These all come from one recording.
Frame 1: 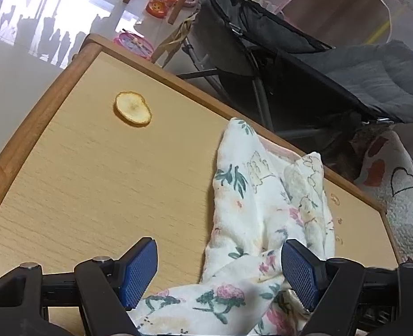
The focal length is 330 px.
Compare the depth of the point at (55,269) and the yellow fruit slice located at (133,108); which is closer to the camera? the point at (55,269)
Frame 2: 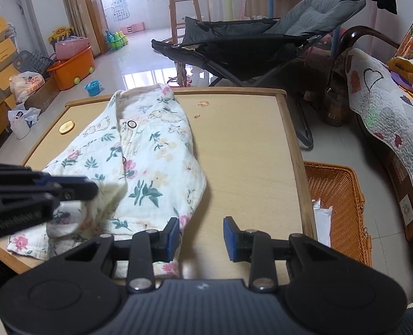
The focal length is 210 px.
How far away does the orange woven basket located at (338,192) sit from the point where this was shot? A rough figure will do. ~608 millimeters
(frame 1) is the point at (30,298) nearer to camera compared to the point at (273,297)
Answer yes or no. yes
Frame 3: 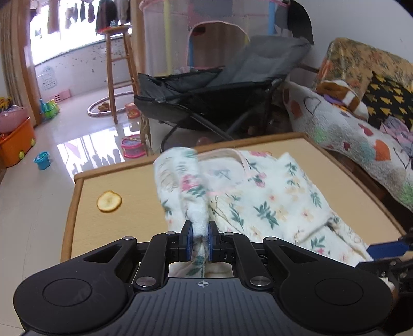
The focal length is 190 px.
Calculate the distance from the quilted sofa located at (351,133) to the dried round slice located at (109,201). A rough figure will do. ~946 millimeters
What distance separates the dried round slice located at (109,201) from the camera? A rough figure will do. ~259 millimeters
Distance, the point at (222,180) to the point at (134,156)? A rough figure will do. ~973 millimeters
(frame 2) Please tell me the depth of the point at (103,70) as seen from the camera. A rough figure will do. ~1880 millimeters
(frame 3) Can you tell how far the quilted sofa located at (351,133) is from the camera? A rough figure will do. ~682 millimeters
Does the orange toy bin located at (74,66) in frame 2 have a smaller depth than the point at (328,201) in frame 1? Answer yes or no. no
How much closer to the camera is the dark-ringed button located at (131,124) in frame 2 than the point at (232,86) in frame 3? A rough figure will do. 336 millimeters
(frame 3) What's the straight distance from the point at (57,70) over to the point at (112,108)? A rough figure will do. ~2711 millimeters
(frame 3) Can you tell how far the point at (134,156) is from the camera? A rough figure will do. ~1136 millimeters
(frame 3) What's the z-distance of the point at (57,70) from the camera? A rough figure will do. ~2528 millimeters
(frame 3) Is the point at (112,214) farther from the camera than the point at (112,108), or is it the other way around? the point at (112,108)
